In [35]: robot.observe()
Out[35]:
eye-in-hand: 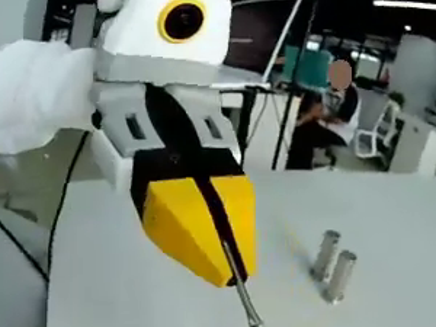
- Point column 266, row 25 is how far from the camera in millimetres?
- approx. 759 millimeters
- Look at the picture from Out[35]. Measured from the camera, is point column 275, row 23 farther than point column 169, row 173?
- yes
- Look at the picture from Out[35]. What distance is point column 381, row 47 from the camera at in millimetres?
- approx. 4934 millimeters
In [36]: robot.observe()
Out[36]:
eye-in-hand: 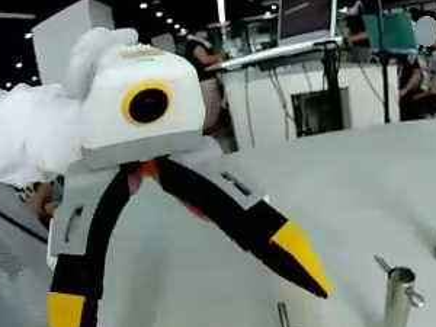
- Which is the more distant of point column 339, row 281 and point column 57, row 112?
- point column 57, row 112
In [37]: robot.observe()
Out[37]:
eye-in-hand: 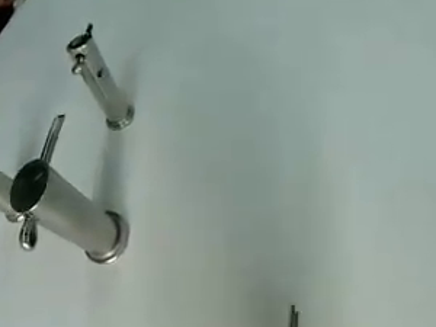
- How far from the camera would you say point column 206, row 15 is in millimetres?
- approx. 229 millimeters
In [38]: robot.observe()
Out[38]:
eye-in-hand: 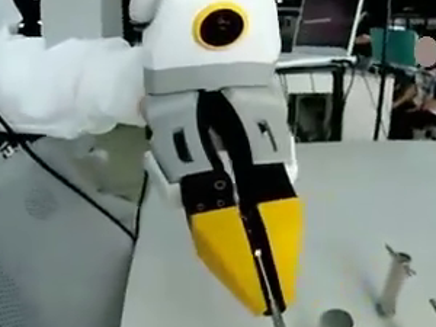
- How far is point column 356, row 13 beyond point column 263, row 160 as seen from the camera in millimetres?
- approx. 474 millimeters
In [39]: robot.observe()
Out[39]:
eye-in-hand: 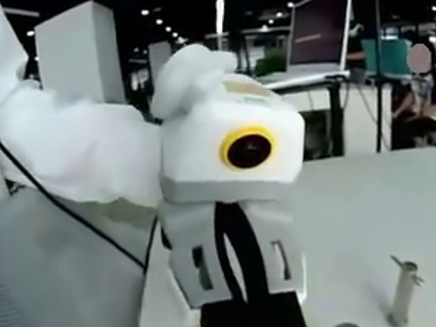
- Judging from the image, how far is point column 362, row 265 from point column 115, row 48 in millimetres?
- approx. 5874 millimeters
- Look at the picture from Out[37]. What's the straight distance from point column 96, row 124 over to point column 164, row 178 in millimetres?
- approx. 67 millimeters
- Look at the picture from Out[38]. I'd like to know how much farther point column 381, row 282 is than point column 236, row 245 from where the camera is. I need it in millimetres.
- approx. 125 millimeters
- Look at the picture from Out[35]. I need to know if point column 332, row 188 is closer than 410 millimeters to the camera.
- no
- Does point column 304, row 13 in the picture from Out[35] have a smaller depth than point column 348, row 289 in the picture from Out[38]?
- no
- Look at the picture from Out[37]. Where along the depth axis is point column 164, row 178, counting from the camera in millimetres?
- approx. 159 millimeters
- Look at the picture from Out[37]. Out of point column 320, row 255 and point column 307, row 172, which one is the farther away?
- point column 307, row 172
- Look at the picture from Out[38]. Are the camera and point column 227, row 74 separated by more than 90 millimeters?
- yes
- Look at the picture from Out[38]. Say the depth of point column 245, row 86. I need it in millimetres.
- approx. 179 millimeters
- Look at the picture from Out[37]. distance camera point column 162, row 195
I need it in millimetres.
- approx. 154 millimeters
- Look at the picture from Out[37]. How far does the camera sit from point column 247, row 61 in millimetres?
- approx. 194 millimeters
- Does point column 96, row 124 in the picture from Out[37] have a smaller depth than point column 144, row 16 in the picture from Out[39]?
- yes
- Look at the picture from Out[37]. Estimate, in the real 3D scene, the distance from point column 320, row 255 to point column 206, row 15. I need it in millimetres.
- approx. 199 millimeters
